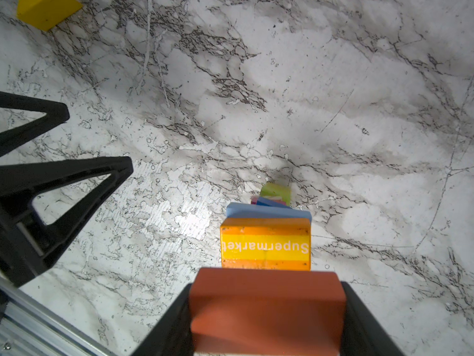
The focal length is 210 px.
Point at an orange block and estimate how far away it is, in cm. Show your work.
Location: (257, 311)
Endpoints: (189, 309), (343, 315)
Apparent size = sqrt((343 - 189)**2 + (315 - 309)**2) = 154 px
Real size ~ 5.8 cm
Depth = focal length * real size / apparent size = 210 * 5.8 / 154 = 7.9 cm
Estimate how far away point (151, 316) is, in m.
0.290
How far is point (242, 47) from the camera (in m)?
0.234
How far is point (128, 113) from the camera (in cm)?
25.6
